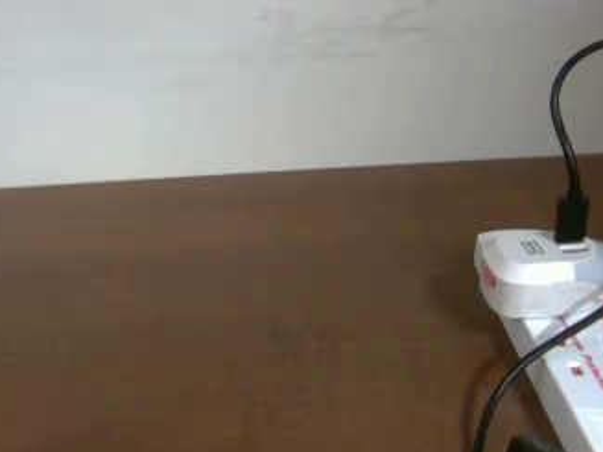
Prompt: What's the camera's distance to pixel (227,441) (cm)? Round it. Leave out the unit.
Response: 31

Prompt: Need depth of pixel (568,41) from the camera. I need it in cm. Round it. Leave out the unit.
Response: 59

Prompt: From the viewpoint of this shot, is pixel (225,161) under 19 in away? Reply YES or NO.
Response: NO

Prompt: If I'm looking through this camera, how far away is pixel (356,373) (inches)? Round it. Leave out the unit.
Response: 14

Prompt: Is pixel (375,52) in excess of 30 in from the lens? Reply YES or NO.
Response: NO

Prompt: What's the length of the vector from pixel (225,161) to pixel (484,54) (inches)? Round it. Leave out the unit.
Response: 11

